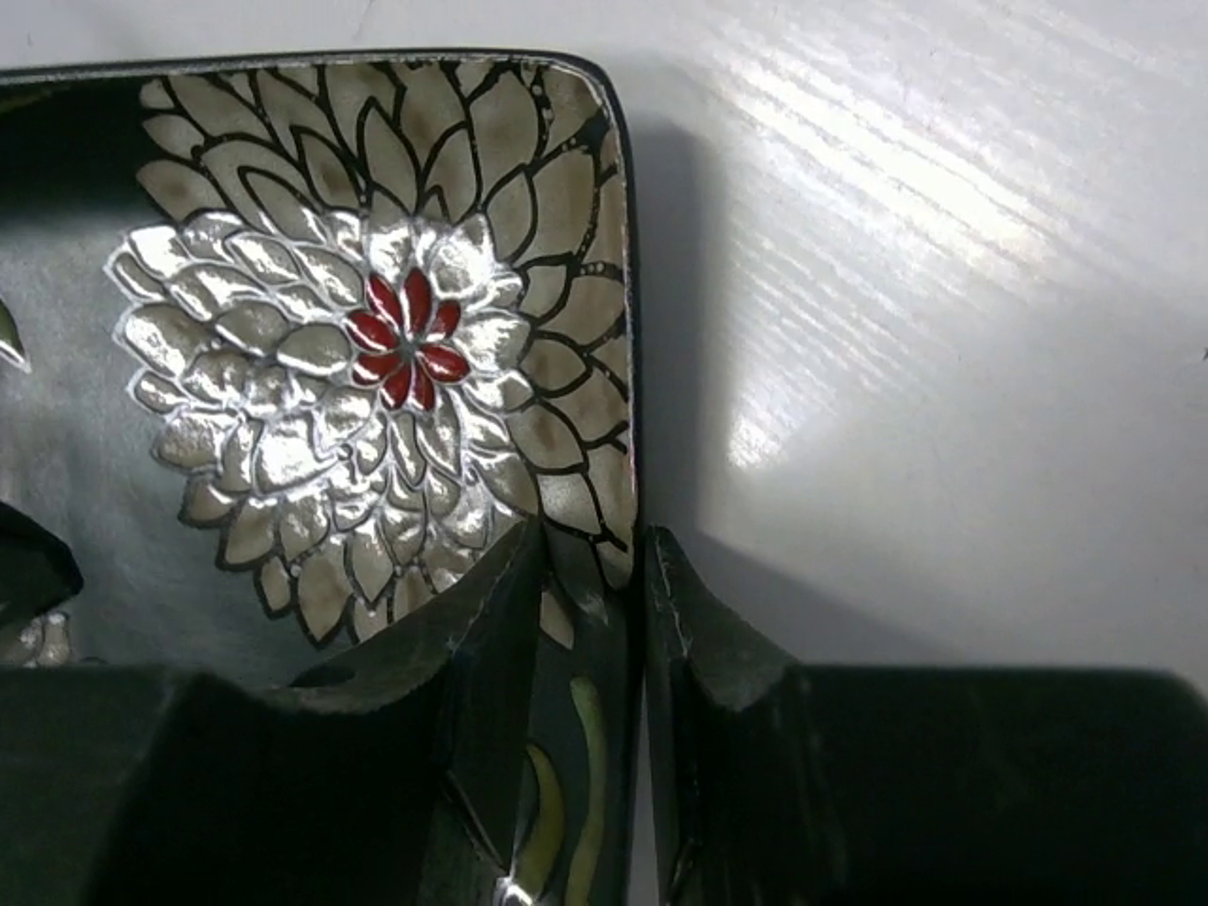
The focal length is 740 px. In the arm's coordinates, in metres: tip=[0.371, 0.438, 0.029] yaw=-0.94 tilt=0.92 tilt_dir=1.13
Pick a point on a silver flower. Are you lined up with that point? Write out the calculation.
Silver flower: pixel (359, 378)
Going straight down, the gripper lands at: (593, 541)
Error right in the image ≈ -0.044 m
Error up in the image ≈ 0.032 m
Image right, in the arm's axes = (cos(yaw), sin(yaw)) = (cos(-0.94), sin(-0.94)) = (0.590, -0.808)
Image up, in the arm's axes = (-sin(yaw), cos(yaw)) = (0.808, 0.590)
Move = error right · image right + error up · image up = -0.044 · (0.590, -0.808) + 0.032 · (0.808, 0.590) = (0.000, 0.054) m
Target = tip + move = (0.371, 0.438) + (0.000, 0.054) = (0.371, 0.492) m
Distance to move = √(0.000² + 0.054²) = 0.054 m
Lined up (within 0.02 m)? 0.054 ≥ 0.02, so no
